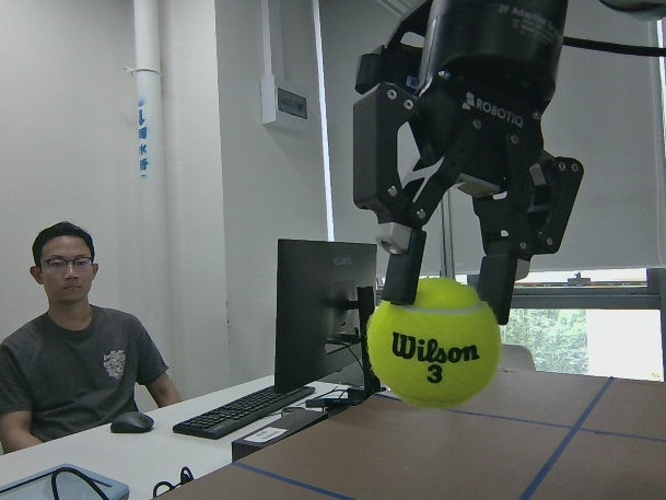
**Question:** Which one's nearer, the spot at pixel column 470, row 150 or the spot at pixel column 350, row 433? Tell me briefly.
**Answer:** The spot at pixel column 470, row 150, it seems.

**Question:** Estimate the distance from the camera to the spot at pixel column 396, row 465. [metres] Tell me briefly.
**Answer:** Approximately 0.720 m.

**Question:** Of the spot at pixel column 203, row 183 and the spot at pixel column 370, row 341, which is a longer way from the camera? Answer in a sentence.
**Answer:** That's the spot at pixel column 203, row 183.

